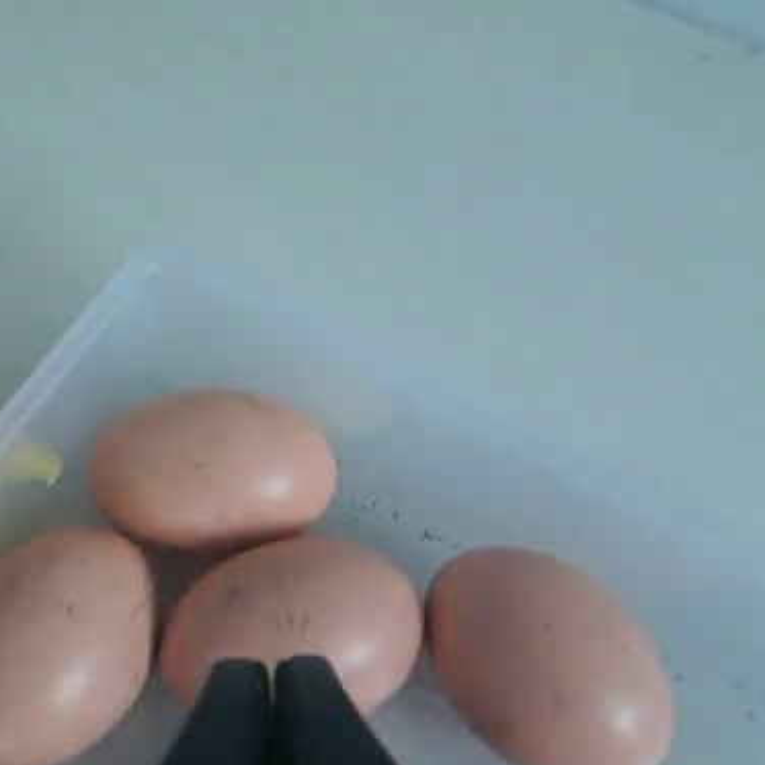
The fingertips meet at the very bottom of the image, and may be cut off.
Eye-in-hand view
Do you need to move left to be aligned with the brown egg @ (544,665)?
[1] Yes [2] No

[2]

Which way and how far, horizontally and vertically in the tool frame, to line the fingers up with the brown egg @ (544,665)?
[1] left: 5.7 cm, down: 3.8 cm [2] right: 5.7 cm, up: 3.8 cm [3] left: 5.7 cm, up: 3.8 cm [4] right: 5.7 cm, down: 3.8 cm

[4]

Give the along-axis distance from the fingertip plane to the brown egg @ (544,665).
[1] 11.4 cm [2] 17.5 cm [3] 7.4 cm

[3]

